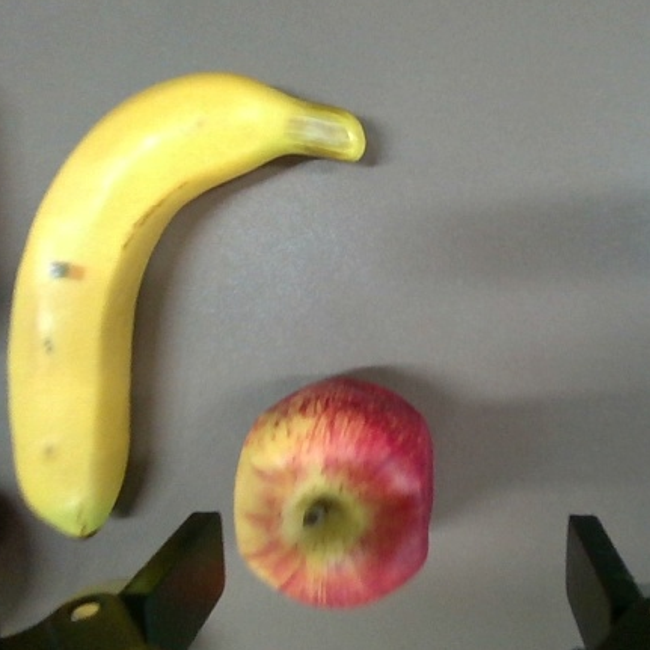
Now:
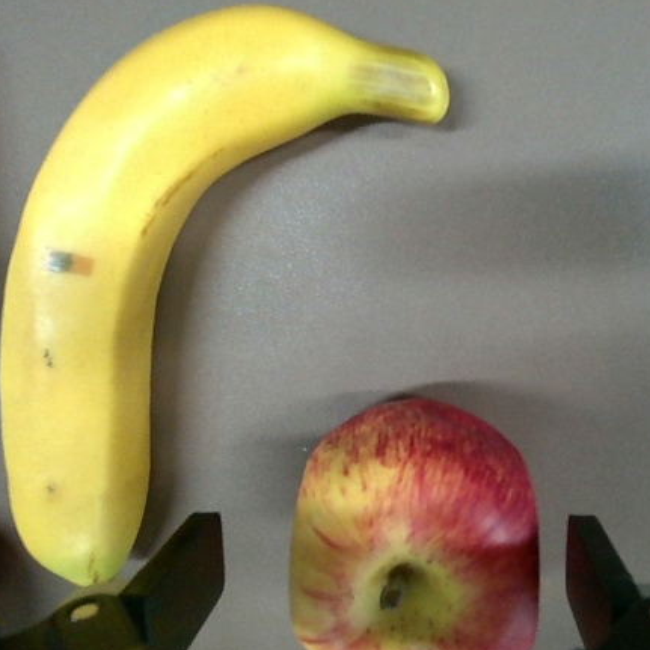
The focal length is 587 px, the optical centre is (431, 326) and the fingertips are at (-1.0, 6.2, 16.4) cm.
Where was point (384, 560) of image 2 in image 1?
[305, 488]
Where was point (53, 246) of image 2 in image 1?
[53, 258]
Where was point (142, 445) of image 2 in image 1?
[123, 418]
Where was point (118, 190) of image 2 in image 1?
[104, 214]
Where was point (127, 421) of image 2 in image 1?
[112, 397]
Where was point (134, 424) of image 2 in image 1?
[118, 400]
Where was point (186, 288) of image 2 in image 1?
[160, 292]
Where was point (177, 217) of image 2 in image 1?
[152, 235]
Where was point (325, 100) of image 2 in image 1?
[266, 144]
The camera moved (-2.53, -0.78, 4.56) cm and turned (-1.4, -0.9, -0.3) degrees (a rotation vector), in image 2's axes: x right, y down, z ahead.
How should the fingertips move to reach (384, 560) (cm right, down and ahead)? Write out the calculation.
Match in image 1: (305, 488)
Lens distortion: small
With the camera's turn undone = (305, 488) rotated by (1.4, 0.9, 0.3) degrees = (315, 472)
Shift in y = 472 − 560 = -88 px
Pixels from centre = 472 − 326 = 146 px
Depth = (focal length × move down − pixels from centre × move ahead) ÷ shift = (587 × (-0.78) − 146 × 4.56) ÷ (-88) = (-457.86 − 665.76) ÷ (-88) = -1123.62 ÷ (-88) = 12.8 cm
Right of the camera = (x − centre x) × depth ÷ focal length = (384 − 431) × 12.8 ÷ 587 = -1.0 cm
Down from the camera = (y − centre y) × depth ÷ focal length = (560 − 326) × 12.8 ÷ 587 = 5.1 cm
Offset = (right, down, depth) − fingertips = (-1.0, 5.1, 12.8) − (-1.0, 6.2, 16.4) = (0.0, -1.1, -3.6) cm
Between the fingers? maybe
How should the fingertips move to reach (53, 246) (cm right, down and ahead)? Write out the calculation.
Match in image 1: (53, 258)
Lens distortion: small, but the parallax is too slight for a reliable depth
Depth by eye ≈ 15.1 cm
Right of the camera ≈ -9.9 cm
Down from the camera ≈ -2.1 cm
Offset = (right, down, depth) − fingertips = (-9.9, -2.1, 15.1) − (-1.0, 6.2, 16.4) = (-8.9, -8.3, -1.3) cm
Between the fingers? no
